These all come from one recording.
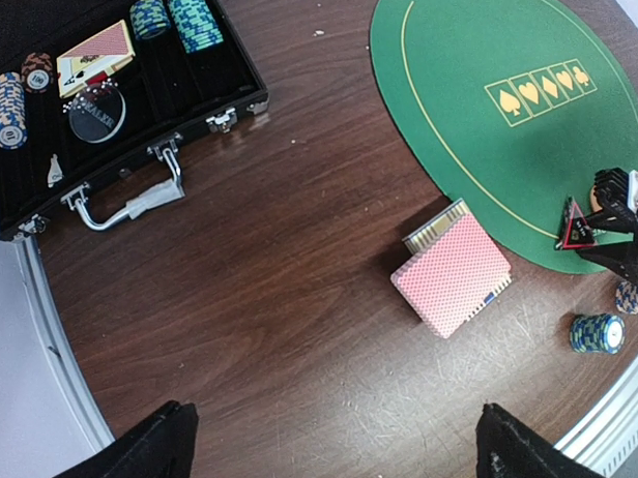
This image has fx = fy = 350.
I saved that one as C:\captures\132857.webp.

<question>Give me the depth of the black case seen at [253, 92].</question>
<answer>28.2 cm</answer>
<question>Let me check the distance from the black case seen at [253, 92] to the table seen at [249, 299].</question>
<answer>17.7 cm</answer>
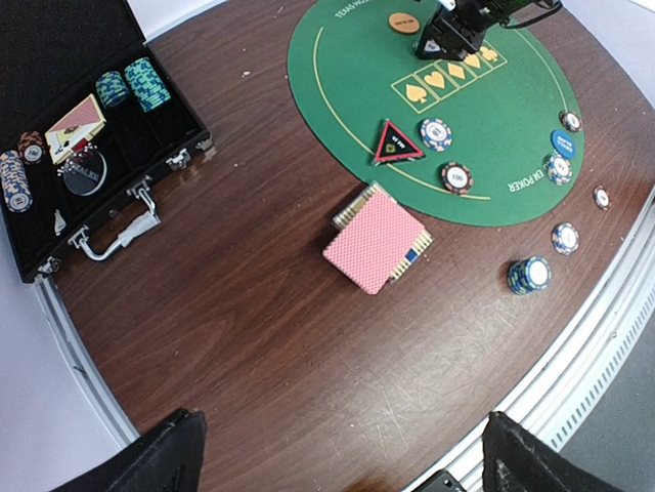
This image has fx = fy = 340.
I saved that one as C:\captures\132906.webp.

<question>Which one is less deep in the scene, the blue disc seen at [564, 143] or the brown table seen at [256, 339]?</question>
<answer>the brown table</answer>
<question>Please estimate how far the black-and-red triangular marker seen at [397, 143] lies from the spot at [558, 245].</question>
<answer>25.2 cm</answer>
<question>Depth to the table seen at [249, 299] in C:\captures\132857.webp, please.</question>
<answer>28.3 cm</answer>
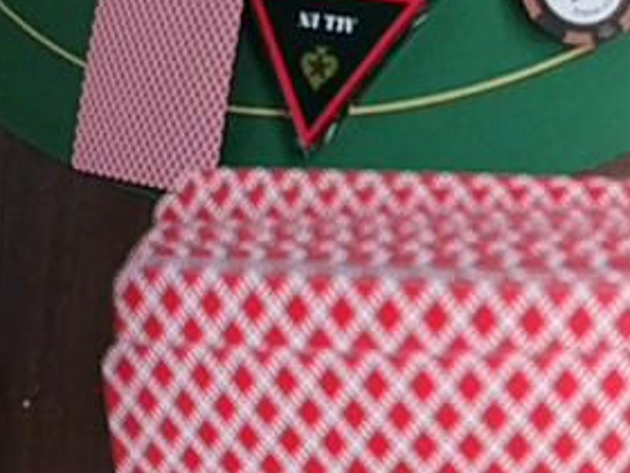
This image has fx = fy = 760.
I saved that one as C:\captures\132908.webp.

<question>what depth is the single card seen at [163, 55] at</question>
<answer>25.5 cm</answer>
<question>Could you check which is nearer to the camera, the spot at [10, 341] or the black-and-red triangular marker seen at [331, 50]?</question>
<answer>the black-and-red triangular marker seen at [331, 50]</answer>
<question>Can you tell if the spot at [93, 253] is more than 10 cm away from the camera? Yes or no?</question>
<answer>yes</answer>
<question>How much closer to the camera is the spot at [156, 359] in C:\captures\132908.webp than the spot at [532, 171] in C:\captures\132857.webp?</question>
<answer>26.3 cm</answer>
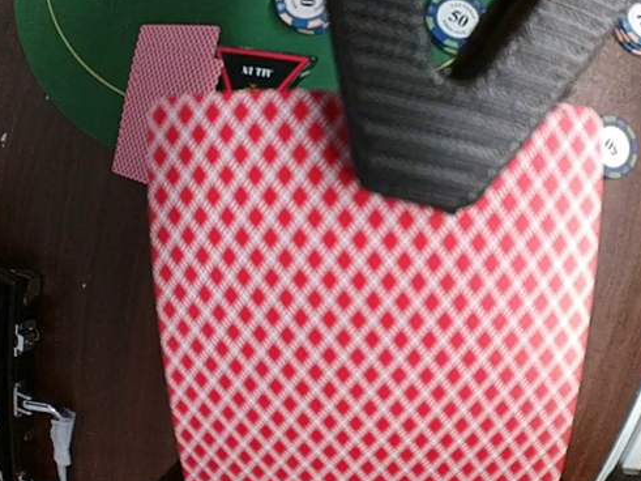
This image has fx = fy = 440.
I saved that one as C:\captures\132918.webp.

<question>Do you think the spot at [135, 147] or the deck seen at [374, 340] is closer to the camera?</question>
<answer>the deck seen at [374, 340]</answer>
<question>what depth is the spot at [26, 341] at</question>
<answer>27.5 cm</answer>
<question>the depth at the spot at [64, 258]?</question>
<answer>29.0 cm</answer>
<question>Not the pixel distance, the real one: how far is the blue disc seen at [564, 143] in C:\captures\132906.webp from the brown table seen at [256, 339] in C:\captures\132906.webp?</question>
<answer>51.2 cm</answer>
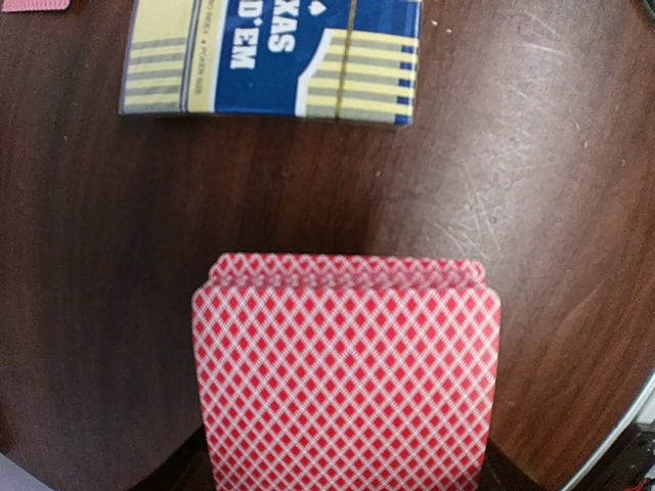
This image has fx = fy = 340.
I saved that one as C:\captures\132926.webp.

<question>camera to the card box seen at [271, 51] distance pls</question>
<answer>8.4 cm</answer>
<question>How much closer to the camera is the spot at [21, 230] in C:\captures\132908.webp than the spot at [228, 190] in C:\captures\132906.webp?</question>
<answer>8.8 cm</answer>
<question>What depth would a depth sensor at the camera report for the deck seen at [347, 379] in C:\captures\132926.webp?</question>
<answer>6.2 cm</answer>
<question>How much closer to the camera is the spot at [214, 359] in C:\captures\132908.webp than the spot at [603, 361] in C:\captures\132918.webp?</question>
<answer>18.8 cm</answer>
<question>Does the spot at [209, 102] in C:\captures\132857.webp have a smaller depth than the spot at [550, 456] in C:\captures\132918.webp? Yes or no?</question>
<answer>no</answer>
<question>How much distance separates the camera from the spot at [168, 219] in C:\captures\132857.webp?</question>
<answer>28.9 cm</answer>
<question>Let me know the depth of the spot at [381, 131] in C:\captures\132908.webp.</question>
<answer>24.4 cm</answer>
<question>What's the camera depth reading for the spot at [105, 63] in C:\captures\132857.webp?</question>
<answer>28.3 cm</answer>
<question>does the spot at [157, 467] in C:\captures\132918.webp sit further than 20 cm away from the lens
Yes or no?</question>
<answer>yes</answer>
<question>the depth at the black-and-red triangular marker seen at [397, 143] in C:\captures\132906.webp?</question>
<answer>39.0 cm</answer>
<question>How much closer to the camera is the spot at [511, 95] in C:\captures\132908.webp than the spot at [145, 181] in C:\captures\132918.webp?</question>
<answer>4.1 cm</answer>
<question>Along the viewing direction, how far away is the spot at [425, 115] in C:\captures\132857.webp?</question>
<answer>32.6 cm</answer>
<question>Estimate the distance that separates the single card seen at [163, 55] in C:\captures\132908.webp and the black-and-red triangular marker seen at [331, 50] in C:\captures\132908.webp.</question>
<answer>6.2 cm</answer>
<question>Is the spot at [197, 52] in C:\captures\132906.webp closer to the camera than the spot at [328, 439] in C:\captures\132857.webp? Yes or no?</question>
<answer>no</answer>
